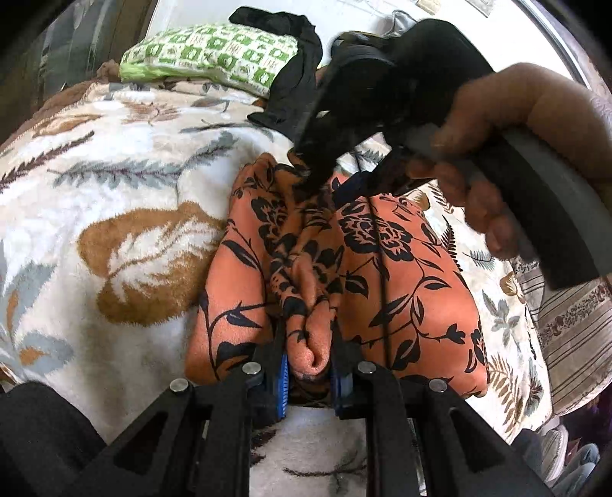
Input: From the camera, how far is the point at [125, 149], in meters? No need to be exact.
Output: 0.20 m
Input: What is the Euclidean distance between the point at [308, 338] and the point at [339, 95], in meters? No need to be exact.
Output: 0.12 m
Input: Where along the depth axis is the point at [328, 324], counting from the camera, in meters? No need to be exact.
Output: 0.11 m
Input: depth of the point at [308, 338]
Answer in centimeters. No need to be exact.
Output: 10 cm
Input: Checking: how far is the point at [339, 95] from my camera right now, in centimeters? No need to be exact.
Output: 10 cm
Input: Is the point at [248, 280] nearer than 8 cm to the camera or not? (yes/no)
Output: No
